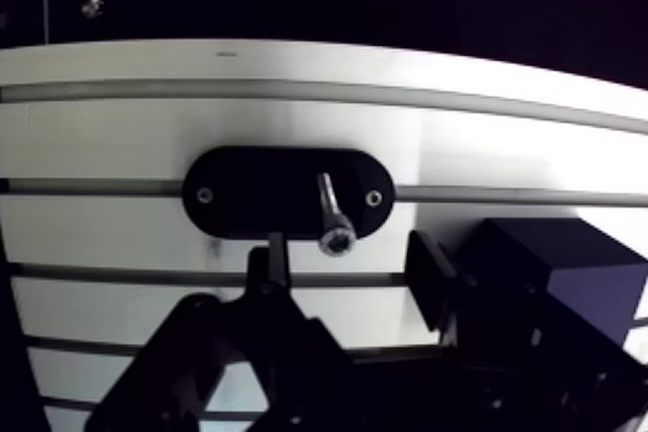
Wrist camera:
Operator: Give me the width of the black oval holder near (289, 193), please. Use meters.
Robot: roughly 0.043 m
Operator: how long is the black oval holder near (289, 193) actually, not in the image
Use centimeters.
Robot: roughly 10.4 cm
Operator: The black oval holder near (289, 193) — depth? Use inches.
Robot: roughly 8.9 in
